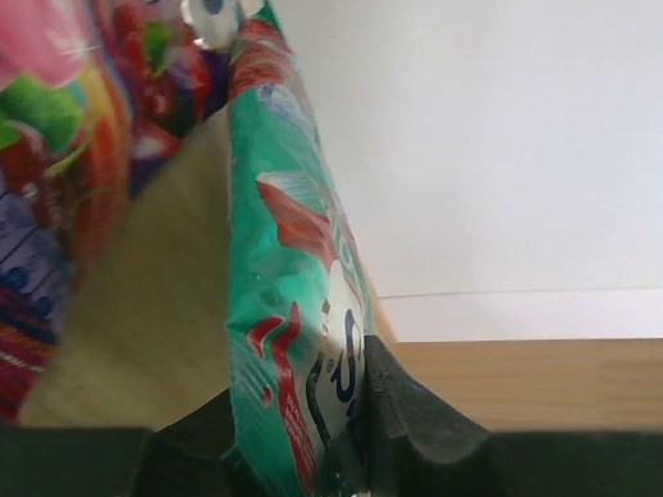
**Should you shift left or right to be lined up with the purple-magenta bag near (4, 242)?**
Left for the purple-magenta bag near (4, 242).

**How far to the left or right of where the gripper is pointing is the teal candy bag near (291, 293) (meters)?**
Approximately 0.007 m left.

